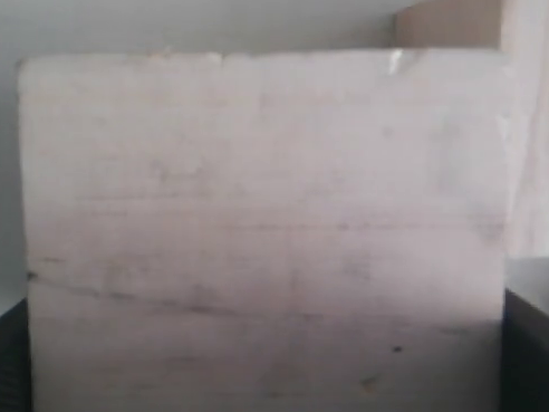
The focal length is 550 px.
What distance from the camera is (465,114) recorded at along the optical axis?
89 mm

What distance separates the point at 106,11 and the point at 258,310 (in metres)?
0.108

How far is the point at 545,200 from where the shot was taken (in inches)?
4.87

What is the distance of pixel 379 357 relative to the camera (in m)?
0.096

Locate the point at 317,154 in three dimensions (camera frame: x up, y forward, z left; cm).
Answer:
(0.8, 8.9, -0.7)

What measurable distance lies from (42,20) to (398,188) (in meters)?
0.119

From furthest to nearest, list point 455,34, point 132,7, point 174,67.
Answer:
point 132,7 > point 455,34 > point 174,67

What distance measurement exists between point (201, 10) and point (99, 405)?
113mm

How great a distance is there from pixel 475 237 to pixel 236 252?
4.0 cm

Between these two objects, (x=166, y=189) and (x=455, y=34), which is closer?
(x=166, y=189)

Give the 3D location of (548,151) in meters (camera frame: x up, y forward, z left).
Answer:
(0.012, 0.121, -0.059)

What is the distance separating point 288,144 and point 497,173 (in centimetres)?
3.4

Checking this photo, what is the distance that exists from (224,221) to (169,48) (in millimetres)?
90

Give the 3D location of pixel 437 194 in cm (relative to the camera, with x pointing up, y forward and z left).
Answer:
(0.2, 9.1, -2.7)

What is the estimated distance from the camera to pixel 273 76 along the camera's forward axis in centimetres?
8.6

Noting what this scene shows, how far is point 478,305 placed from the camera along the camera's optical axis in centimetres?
9.6

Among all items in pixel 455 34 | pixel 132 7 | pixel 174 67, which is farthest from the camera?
pixel 132 7

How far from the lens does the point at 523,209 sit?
0.123 meters

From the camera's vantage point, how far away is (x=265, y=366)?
95mm

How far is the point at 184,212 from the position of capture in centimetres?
8.9

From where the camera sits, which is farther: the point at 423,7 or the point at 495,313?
the point at 423,7

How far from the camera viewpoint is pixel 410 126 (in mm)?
89
